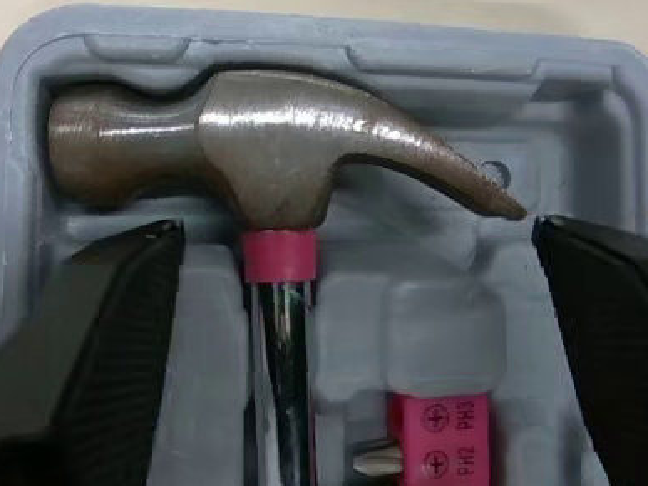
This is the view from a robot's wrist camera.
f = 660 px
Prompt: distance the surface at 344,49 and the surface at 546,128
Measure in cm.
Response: Close to 4.3 cm.

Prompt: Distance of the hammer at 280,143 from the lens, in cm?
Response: The hammer at 280,143 sits about 10.5 cm away.

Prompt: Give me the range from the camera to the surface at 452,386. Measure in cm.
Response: Looks like 12.0 cm.

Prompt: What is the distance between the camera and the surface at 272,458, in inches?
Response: Estimated at 4.6 in.

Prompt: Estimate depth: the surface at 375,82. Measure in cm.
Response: Close to 11.5 cm.

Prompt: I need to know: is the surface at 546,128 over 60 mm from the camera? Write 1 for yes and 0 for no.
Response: 1

